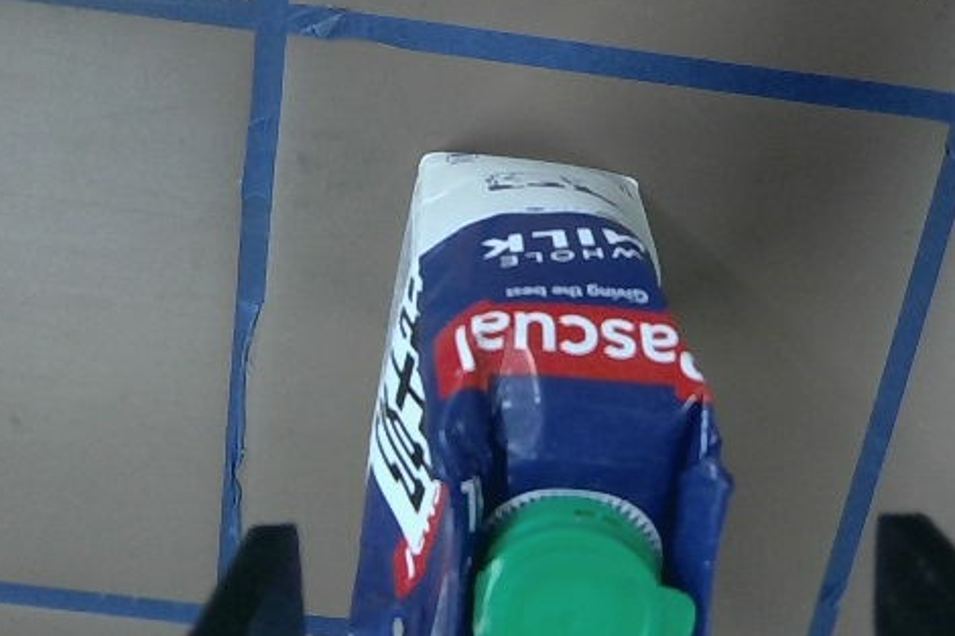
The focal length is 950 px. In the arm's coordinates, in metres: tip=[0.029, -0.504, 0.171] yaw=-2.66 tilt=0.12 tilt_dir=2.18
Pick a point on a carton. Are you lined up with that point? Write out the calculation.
Carton: at (537, 403)
Going straight down, the gripper lands at: (581, 539)
Offset right in the picture ≈ -0.007 m
Offset up in the picture ≈ 0.023 m
Picture right, in the arm's axes = (cos(yaw), sin(yaw)) = (cos(-2.66), sin(-2.66)) = (-0.886, -0.463)
Picture up, in the arm's axes = (-sin(yaw), cos(yaw)) = (0.463, -0.886)
Move = offset right · picture right + offset up · picture up = -0.007 · (-0.886, -0.463) + 0.023 · (0.463, -0.886) = (0.017, -0.017) m
Target = tip + move = (0.029, -0.504) + (0.017, -0.017) = (0.046, -0.521) m
Distance to move = √(0.017² + (-0.017)²) = 0.024 m
Lined up (within 0.02 m)? 0.024 ≥ 0.02, so no
